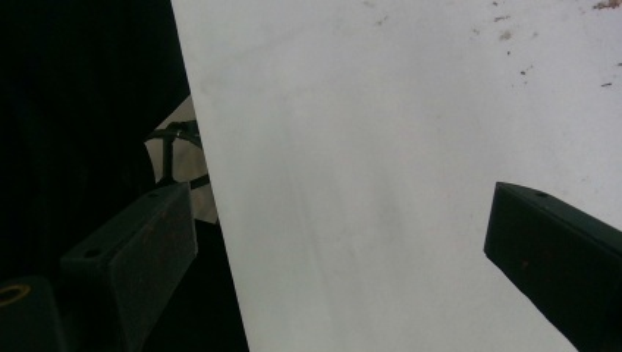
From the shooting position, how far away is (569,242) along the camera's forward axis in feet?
0.225

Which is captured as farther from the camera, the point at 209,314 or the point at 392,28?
the point at 209,314

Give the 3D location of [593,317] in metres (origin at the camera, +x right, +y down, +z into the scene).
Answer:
(0.058, 0.029, 0.065)

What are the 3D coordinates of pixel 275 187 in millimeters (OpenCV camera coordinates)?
(-21, 7, 189)

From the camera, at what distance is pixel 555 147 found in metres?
0.169

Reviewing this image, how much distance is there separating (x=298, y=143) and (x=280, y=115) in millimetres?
20

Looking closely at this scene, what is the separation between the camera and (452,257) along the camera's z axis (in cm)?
17.5

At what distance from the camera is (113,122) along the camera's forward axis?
1.147ft

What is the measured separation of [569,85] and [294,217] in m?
0.166

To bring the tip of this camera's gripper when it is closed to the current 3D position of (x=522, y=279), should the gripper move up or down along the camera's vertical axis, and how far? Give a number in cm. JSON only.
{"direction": "down", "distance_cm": 2.1}

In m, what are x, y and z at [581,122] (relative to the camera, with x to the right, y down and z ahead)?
(0.144, -0.028, 0.168)

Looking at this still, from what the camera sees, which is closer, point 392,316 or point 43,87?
point 392,316

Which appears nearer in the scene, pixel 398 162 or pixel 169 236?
pixel 169 236

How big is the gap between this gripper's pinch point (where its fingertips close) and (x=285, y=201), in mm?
80

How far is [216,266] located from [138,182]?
0.151 metres

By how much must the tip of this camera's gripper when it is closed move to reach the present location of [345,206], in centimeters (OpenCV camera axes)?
(1.1, 1.1, 7.1)

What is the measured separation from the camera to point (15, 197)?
10.05 inches

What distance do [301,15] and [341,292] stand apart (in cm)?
16.5

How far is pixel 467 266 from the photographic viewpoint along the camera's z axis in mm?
174

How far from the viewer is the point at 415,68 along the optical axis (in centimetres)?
18.0

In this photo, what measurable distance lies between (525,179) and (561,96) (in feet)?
0.159

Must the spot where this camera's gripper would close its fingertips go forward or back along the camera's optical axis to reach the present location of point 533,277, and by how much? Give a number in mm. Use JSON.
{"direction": "back", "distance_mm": 33}

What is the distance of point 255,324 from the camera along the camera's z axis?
188 millimetres

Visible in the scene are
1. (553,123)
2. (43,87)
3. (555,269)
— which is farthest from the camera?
(43,87)

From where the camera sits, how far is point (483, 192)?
0.173 m

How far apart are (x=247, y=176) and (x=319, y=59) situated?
0.268ft

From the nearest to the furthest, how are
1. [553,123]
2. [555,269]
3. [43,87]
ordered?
[555,269], [553,123], [43,87]
